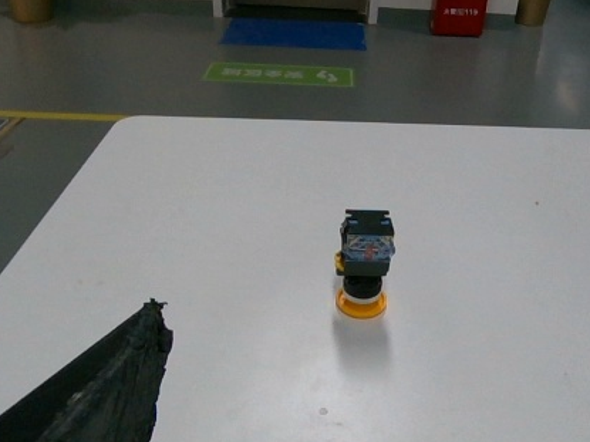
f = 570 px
the yellow button at pixel (366, 263) fingertip range (millimetres)	287
